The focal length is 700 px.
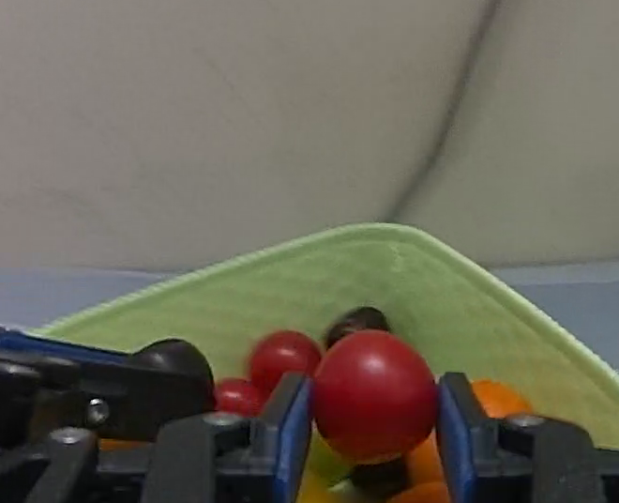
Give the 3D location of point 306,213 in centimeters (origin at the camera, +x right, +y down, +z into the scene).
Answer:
(-0.2, -1.9, 35.1)

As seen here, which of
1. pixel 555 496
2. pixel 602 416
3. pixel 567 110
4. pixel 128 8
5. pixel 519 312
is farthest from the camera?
pixel 128 8

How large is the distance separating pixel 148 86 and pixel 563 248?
218 millimetres

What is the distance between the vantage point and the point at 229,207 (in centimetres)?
36.4

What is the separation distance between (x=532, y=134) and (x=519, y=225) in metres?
0.05

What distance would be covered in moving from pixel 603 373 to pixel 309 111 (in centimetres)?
19.8

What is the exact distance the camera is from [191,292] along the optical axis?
0.851 feet

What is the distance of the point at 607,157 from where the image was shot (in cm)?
28.6

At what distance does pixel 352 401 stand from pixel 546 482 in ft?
0.18

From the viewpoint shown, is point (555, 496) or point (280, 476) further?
point (280, 476)

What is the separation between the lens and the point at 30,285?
0.41m

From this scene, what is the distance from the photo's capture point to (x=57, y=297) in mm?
389

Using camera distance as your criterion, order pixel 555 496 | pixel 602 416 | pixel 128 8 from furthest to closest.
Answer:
1. pixel 128 8
2. pixel 602 416
3. pixel 555 496

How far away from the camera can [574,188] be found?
0.30 meters

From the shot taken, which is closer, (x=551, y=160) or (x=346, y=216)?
(x=551, y=160)

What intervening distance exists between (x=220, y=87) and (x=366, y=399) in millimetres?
231

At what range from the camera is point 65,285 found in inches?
15.91

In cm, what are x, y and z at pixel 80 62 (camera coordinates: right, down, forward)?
(-12.1, -9.7, 34.4)

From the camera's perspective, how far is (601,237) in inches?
12.06

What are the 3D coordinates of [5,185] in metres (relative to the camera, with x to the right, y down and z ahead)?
(-0.191, -0.040, 0.408)

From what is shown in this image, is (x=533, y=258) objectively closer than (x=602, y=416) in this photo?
No

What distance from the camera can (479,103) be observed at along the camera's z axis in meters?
0.29

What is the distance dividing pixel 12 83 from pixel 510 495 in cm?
36.0
